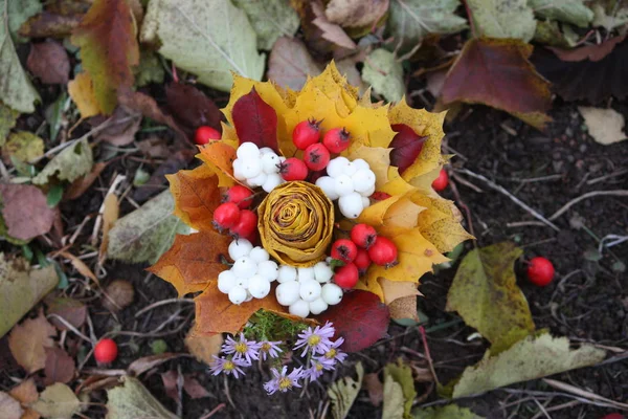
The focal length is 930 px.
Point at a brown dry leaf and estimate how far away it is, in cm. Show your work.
Location: (499, 80)
Opposite edges: (454, 62), (551, 101)
Span in pixels = √((551 - 454)² + (101 - 62)²) = 105 px
Physical span ≈ 6.4 cm
Distance from the camera = focal length · physical span / span in pixels = 930 · 6.4 / 105 = 56.7 cm
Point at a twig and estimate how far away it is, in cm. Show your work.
Location: (510, 196)
Opposite edges: (456, 169), (559, 228)
Span in pixels = √((559 - 456)² + (228 - 169)²) = 119 px
Physical span ≈ 7.5 cm
Distance from the camera = focal length · physical span / span in pixels = 930 · 7.5 / 119 = 58.6 cm
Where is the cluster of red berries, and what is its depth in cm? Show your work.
Location: (313, 149)
Opposite edges: (282, 175), (343, 128)
Span in pixels = √((343 - 282)² + (175 - 128)²) = 77 px
Physical span ≈ 3.7 cm
Distance from the camera = focal length · physical span / span in pixels = 930 · 3.7 / 77 = 44.7 cm
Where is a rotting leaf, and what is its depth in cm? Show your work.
Location: (525, 364)
Opposite edges: (454, 386), (604, 351)
Span in pixels = √((604 - 454)² + (386 - 351)²) = 154 px
Physical span ≈ 8.9 cm
Distance from the camera = focal length · physical span / span in pixels = 930 · 8.9 / 154 = 53.7 cm
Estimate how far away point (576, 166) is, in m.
0.593
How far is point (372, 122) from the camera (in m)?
0.445
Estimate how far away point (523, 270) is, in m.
0.576
